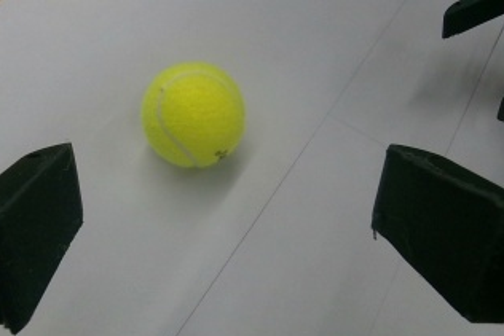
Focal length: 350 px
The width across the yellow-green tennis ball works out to 6.0 cm.
